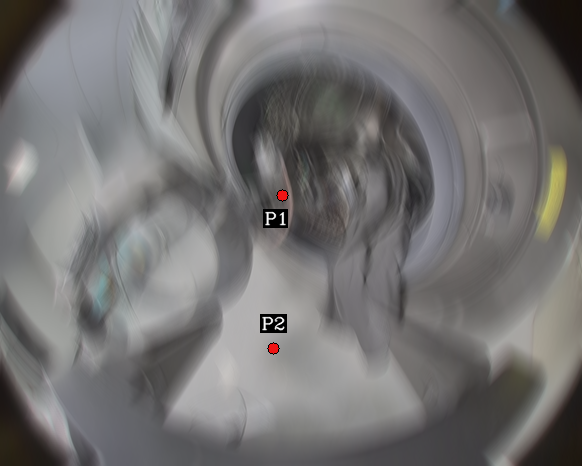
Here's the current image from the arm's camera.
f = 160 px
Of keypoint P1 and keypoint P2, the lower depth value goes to keypoint P1.
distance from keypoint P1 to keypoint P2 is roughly 55 cm
